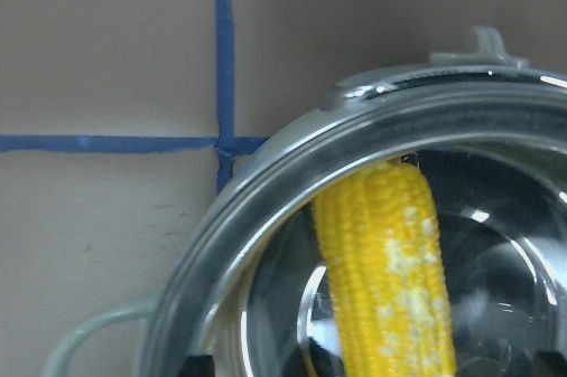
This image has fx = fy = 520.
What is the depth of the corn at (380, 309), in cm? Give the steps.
Actual span: about 4.7 cm
Endpoints: (336, 316), (447, 299)
Apparent span = sqrt((447 - 336)^2 + (316 - 299)^2) = 112 px
Depth = focal length * actual span / apparent span = 520 * 4.7 / 112 = 21.8 cm
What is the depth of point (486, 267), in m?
0.270
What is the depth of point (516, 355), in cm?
27.6
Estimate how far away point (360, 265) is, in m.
0.207
